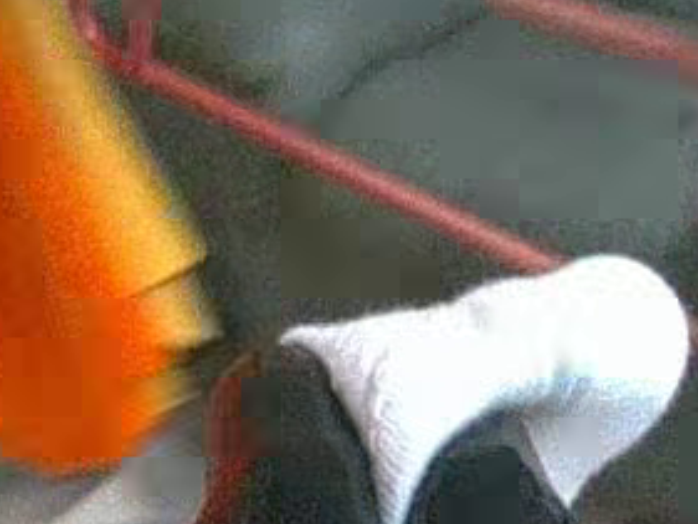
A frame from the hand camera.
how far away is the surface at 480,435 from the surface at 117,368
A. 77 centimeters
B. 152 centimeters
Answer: A
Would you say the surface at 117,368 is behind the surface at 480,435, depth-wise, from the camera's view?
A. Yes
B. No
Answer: A
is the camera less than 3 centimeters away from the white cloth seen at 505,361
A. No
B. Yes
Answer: A
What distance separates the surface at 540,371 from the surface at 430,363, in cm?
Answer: 1 centimeter
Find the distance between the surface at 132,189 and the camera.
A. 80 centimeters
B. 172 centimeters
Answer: A
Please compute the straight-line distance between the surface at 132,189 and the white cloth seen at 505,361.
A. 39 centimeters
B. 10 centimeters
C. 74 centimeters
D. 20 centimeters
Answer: C
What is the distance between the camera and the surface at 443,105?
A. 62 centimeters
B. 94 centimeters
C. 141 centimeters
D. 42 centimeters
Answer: B
